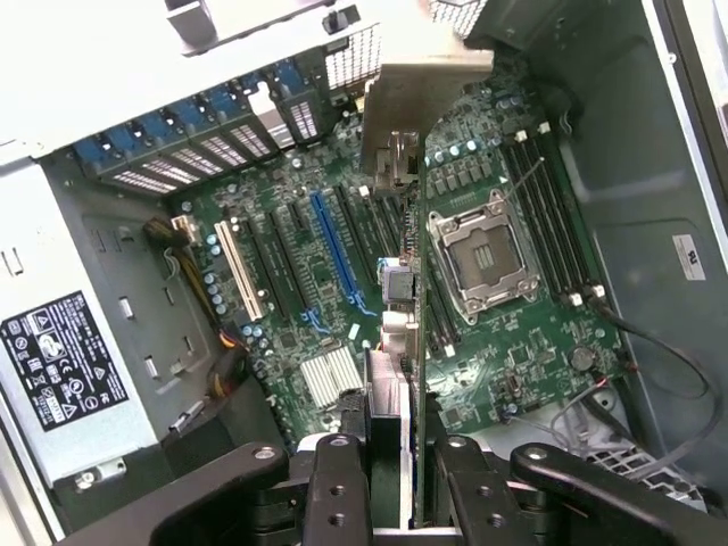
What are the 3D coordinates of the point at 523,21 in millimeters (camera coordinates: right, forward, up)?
(106, 291, 169)

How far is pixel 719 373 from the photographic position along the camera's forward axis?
289 millimetres

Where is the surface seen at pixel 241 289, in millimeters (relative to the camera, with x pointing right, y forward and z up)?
(-99, 368, -9)

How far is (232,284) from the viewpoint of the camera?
1.249 feet

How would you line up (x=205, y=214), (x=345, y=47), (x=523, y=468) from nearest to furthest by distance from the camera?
(x=523, y=468) < (x=345, y=47) < (x=205, y=214)

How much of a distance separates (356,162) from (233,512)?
320 mm

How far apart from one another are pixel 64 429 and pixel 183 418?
0.06 m

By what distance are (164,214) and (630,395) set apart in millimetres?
440

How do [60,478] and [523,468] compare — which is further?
[60,478]

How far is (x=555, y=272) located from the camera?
1.258ft

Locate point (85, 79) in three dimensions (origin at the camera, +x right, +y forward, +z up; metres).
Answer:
(-0.241, 0.386, 0.174)

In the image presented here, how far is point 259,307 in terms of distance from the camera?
0.37 m

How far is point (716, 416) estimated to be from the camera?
0.30 meters

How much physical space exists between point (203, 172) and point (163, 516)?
1.008ft

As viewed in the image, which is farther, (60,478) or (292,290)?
(292,290)

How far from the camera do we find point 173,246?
32.5 centimetres

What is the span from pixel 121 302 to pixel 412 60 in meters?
0.23

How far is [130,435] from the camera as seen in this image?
0.795ft

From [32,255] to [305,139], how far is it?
0.21 metres

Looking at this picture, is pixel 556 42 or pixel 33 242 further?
pixel 556 42

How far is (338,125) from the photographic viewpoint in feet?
1.23

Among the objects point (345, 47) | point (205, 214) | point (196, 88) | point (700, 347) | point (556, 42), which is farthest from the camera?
point (205, 214)

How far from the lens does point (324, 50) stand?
0.24 meters
